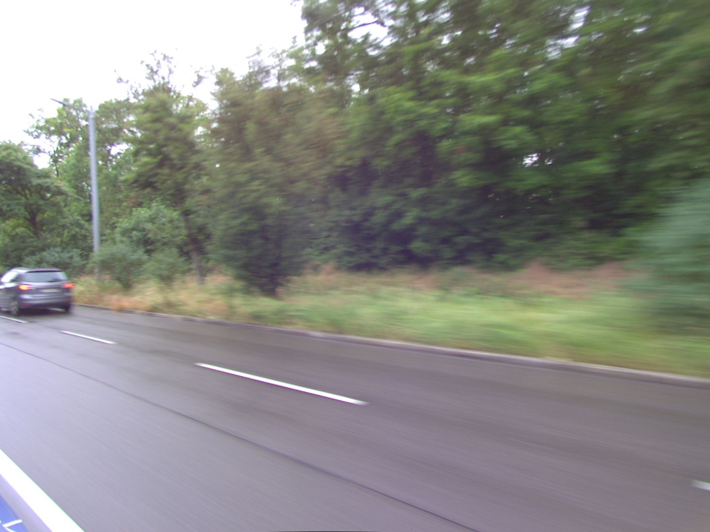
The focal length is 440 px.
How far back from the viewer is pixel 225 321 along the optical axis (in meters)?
11.6

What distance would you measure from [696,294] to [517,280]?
24.1ft

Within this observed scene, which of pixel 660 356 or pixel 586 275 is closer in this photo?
pixel 660 356

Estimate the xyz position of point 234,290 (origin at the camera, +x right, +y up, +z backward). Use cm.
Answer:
(-352, -70, -1279)

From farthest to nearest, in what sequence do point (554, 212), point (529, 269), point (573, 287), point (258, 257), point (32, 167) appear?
1. point (32, 167)
2. point (554, 212)
3. point (529, 269)
4. point (573, 287)
5. point (258, 257)

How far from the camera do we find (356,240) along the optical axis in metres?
19.1

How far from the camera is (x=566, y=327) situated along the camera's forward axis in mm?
6647

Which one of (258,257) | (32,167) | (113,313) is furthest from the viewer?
(32,167)

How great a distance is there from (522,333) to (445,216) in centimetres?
950

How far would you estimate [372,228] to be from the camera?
59.8ft

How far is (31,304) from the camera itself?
13128 mm

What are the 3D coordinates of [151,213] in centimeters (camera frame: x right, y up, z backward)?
(-1399, 347, -2959)

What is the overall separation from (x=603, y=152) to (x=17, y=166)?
25.9 m

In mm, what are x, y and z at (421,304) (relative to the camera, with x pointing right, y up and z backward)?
(1376, -778, -9373)

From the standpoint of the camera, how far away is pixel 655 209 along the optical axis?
14822mm

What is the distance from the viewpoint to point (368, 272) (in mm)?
18790

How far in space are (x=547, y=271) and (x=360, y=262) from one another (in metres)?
7.26

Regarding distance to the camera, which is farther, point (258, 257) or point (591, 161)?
point (591, 161)

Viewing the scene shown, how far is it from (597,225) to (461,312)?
10.8 m

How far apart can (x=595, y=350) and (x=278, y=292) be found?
27.9 ft

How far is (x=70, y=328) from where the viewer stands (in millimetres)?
11182

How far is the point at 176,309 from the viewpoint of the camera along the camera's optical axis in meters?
13.3

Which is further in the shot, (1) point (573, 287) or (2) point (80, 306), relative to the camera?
(2) point (80, 306)
